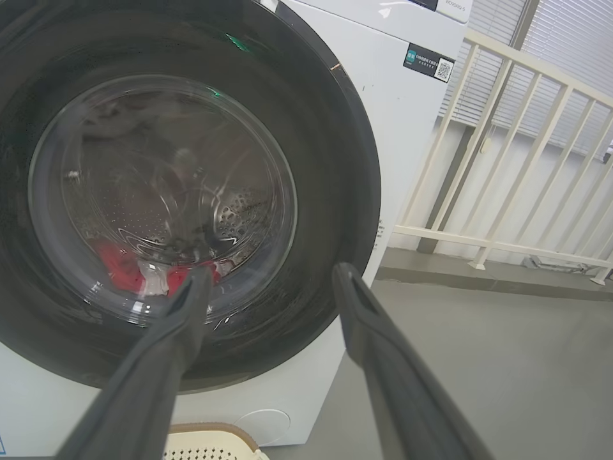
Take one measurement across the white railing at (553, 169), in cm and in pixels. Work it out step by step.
Physical span ≈ 82.7 cm
Edges: (517, 252), (589, 87)
Span in the image = √((589 − 517)² + (252 − 87)²) = 180 px
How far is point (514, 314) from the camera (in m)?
1.434
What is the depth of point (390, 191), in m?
0.412
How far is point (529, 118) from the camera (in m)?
1.404
